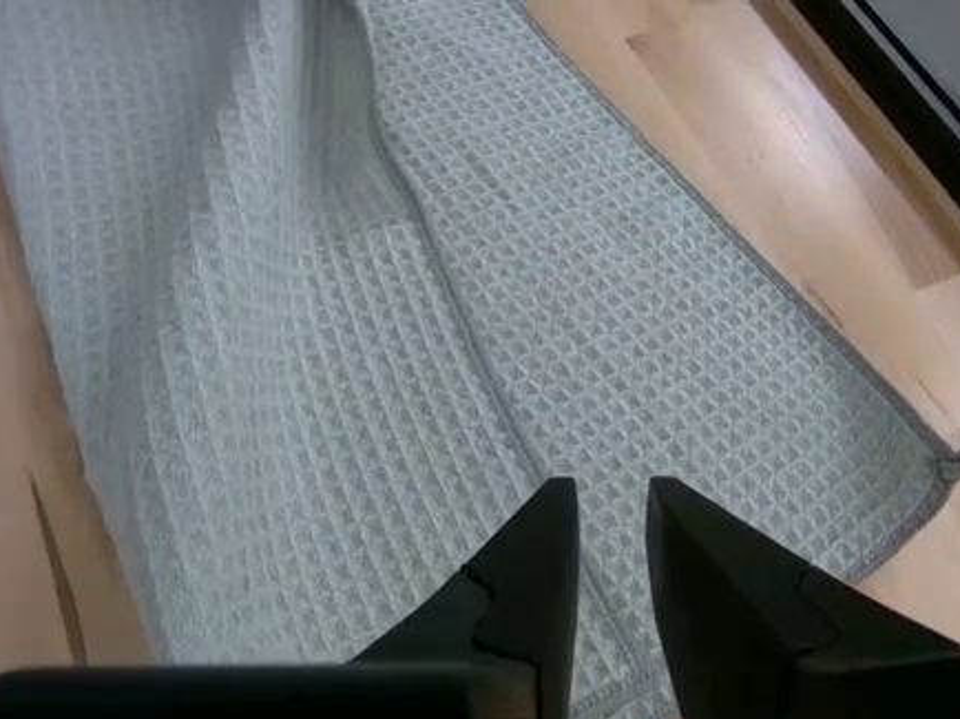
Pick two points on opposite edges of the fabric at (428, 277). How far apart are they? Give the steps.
True size ≈ 24.4 cm
Endpoints: (128, 569), (608, 104)
Size in pixels = √((608 - 128)² + (569 - 104)²) = 668 px
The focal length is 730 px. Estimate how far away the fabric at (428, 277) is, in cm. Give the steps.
Depth = focal length × true size / size in pixels = 730 × 24.4 / 668 = 26.7 cm
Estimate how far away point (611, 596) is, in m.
0.219
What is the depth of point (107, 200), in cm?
24.7
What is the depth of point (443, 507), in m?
0.221
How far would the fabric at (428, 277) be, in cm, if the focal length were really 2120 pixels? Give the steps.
Depth = focal length × true size / size in pixels = 2120 × 24.4 / 668 = 77.4 cm
